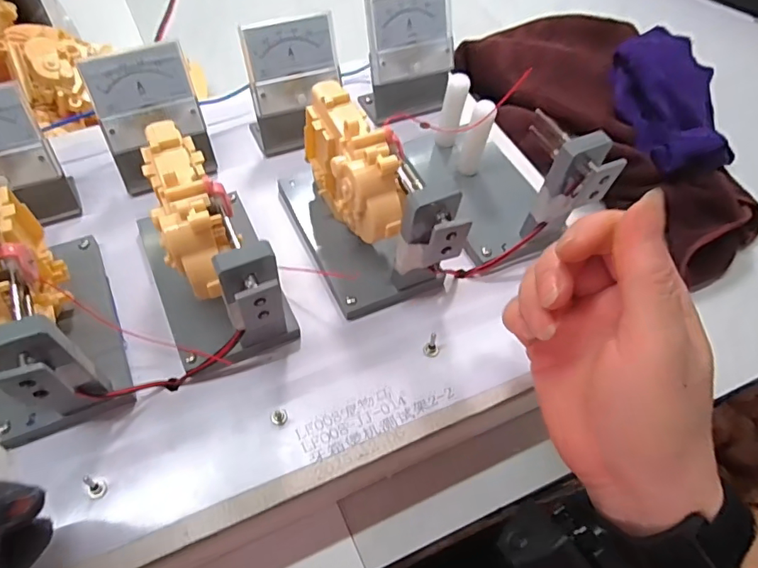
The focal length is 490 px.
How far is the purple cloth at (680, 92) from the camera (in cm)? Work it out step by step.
Endpoints: (649, 29), (684, 174)
Real size ≈ 13.4 cm
Size in pixels = √((684 − 649)² + (174 − 29)²) = 149 px
Distance from the camera = focal length × real size / size in pixels = 490 × 13.4 / 149 = 44.1 cm
